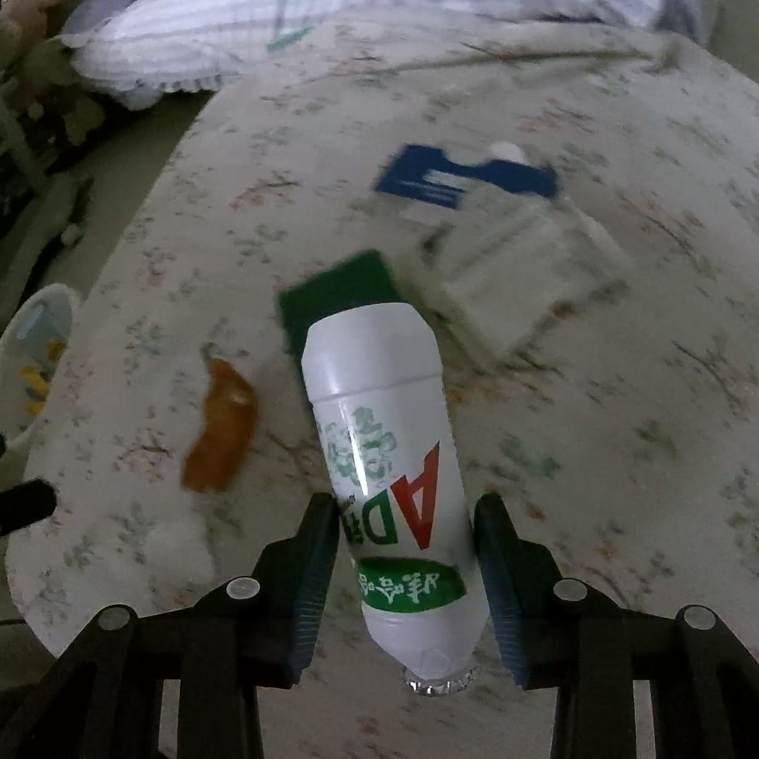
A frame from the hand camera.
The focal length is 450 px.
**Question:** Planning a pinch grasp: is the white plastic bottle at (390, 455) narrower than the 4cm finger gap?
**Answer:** yes

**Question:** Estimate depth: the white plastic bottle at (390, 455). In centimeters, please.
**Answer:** roughly 9cm

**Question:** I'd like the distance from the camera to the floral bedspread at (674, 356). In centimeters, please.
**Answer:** roughly 19cm

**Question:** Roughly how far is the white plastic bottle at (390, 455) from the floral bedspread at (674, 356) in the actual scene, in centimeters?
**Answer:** roughly 18cm

